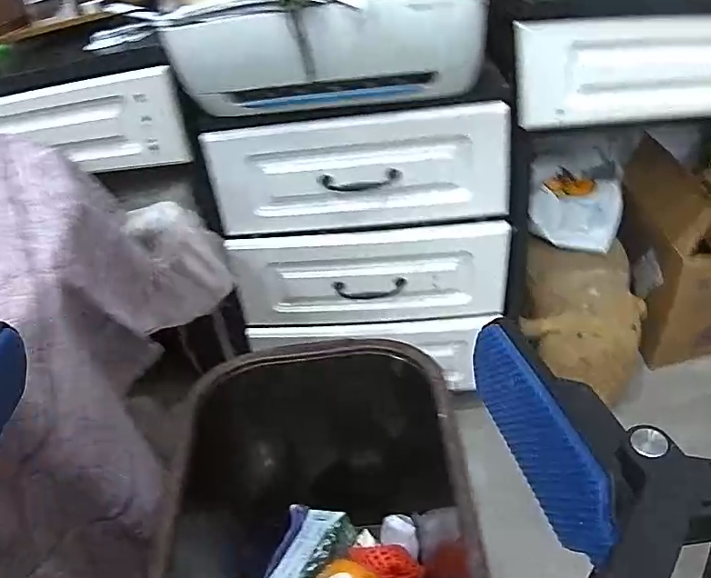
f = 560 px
Of the point at (290, 243) and the point at (250, 463), the camera is farther from the point at (290, 243).
Out of the point at (289, 129) and the point at (556, 326), the one further from the camera is the point at (556, 326).
The range from the camera to the point at (75, 193) is 41.4 centimeters.
The point at (188, 210) lies at roughly 84.4 centimeters from the camera.
Relative to the camera, the point at (230, 156) sits at a depth of 76.6 centimeters.
The point at (290, 243) and the point at (556, 326) are 48.1 centimeters apart.
